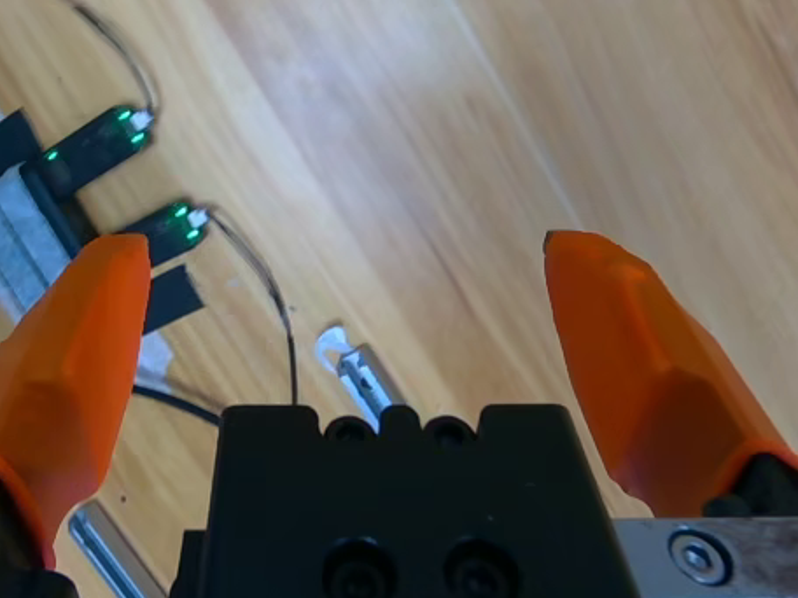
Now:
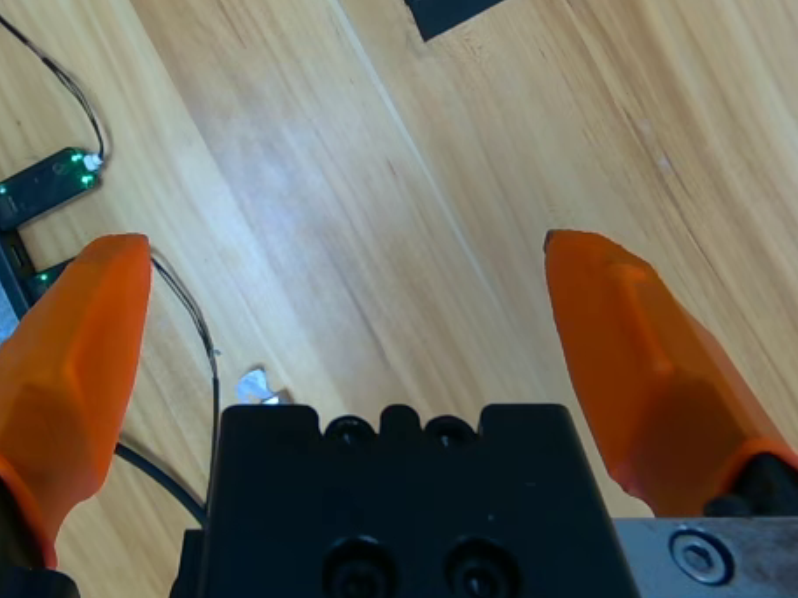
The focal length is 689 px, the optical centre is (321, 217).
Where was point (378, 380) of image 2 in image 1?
[464, 333]
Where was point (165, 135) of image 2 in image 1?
[216, 82]
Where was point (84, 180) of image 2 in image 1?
[135, 141]
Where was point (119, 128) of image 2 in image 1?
[166, 77]
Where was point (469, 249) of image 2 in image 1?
[563, 191]
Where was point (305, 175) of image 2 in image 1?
[373, 118]
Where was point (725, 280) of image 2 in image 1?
out of view
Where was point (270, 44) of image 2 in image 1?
out of view
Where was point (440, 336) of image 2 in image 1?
[530, 286]
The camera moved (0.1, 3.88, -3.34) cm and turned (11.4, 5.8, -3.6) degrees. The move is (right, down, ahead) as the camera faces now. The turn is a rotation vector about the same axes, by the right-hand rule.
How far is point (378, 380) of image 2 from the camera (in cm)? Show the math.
Match in image 1: (464, 333)
Lens distortion: small
Without the rotation = (464, 333) rotated by (-11.4, -5.8, 3.6) degrees = (386, 485)
Parallax in y = 485 - 380 = 105 px
Pixels from centre = 485 - 217 = 268 px
Depth = (focal length * move down - pixels from centre * move ahead) / parallax = (689 * 3.88 - 268 * (-3.34)) / 105 = (2673.32 - (-895.12)) / 105 = 3568.44 / 105 = 34.0 cm
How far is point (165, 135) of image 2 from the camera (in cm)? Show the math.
Match in image 1: (216, 82)
Lens distortion: small
Without the rotation = (216, 82) rotated by (-11.4, -5.8, 3.6) degrees = (150, 211)
Parallax in y = 211 - 135 = 76 px
Pixels from centre = 211 - 217 = -6 px
Depth = (focal length * move down - pixels from centre * move ahead) / parallax = (689 * 3.88 - (-6) * (-3.34)) / 76 = (2673.32 - 20.04) / 76 = 2653.28 / 76 = 34.9 cm
